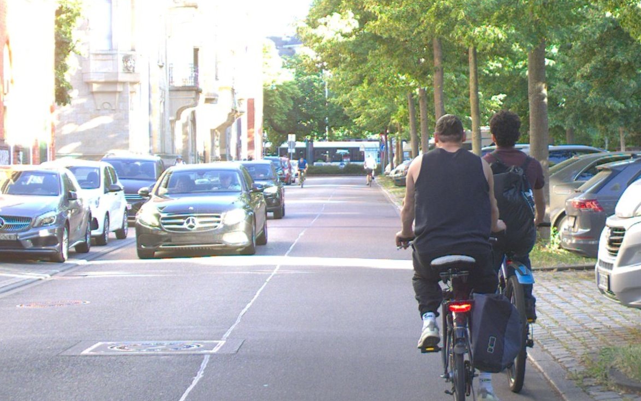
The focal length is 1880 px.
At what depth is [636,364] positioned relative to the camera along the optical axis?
40.3 ft

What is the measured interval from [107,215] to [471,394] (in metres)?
20.8

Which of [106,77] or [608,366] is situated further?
[106,77]

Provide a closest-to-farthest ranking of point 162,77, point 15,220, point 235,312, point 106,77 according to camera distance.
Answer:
point 235,312 < point 15,220 < point 106,77 < point 162,77

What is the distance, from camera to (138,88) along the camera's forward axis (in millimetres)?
68440

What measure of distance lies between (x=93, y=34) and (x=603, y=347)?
155 feet

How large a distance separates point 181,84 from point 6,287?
55.2 metres

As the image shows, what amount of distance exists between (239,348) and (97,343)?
1.26 m

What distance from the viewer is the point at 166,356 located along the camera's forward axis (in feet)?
44.7

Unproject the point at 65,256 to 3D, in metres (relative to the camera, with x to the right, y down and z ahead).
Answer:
(-3.88, 0.85, 28.86)

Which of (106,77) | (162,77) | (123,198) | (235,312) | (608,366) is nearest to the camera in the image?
(608,366)

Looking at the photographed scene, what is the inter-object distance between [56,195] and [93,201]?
1.19 meters

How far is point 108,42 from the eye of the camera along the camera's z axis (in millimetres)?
68097

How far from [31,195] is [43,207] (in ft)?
1.14

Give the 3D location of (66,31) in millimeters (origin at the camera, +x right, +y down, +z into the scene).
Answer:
(-6786, -4482, 50646)

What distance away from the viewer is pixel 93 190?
29514mm

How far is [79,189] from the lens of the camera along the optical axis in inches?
1146

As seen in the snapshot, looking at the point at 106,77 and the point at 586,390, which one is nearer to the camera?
the point at 586,390

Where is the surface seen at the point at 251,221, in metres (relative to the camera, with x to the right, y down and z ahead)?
(-1.09, 0.32, 29.43)

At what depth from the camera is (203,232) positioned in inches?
1156

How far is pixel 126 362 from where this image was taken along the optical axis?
13.3 m

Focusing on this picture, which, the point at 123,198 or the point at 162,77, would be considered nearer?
the point at 123,198

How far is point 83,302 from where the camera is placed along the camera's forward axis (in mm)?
19498
